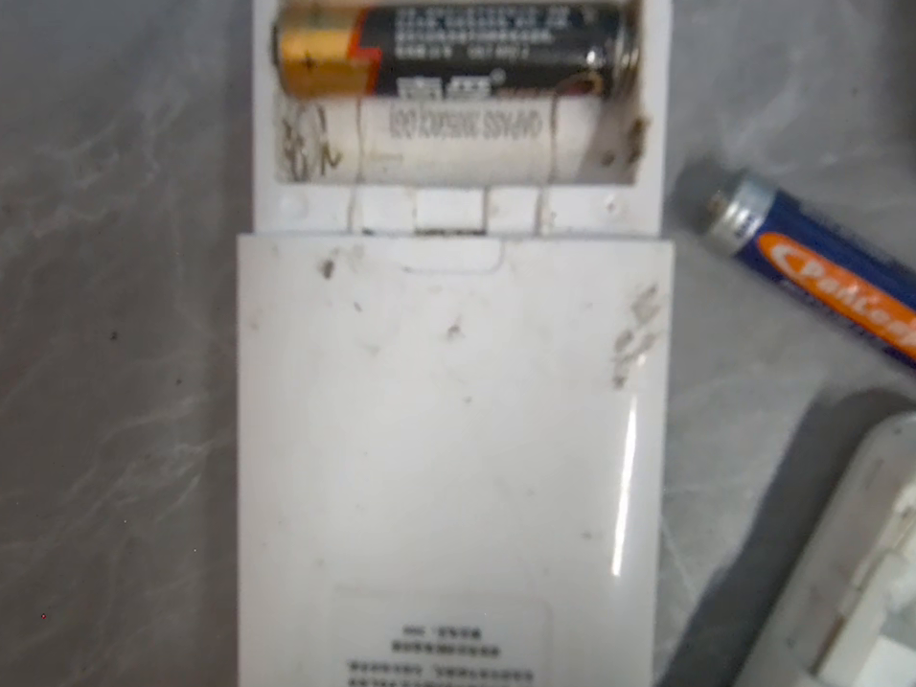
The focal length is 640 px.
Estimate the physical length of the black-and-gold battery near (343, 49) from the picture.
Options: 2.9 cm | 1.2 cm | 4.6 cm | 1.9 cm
4.6 cm
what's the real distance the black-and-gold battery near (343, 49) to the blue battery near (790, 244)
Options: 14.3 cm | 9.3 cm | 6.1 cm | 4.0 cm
6.1 cm
